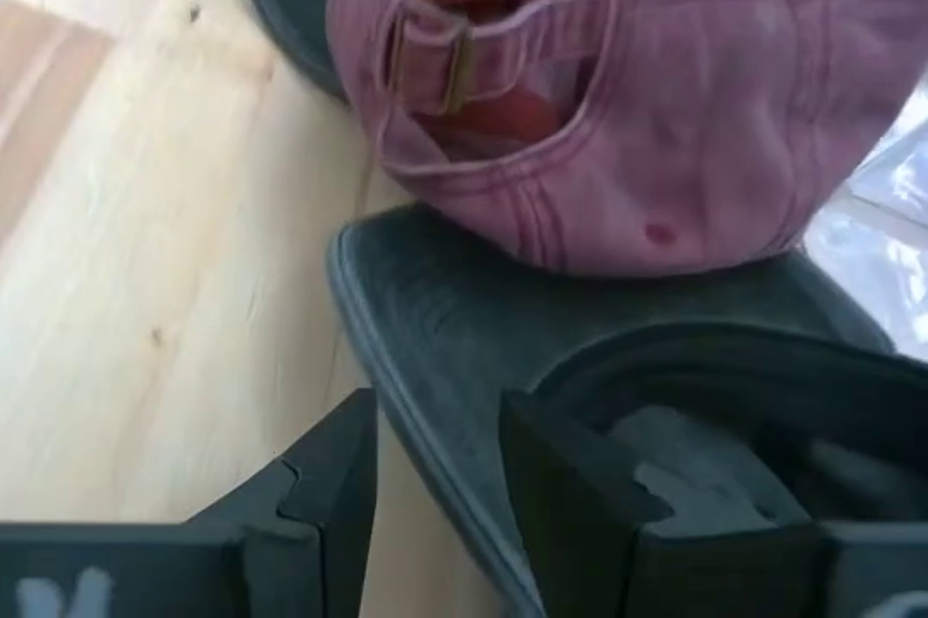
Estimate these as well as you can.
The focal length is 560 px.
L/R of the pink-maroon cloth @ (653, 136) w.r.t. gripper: Right
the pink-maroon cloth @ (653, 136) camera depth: 16.9 centimeters
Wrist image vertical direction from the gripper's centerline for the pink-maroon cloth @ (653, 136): Up
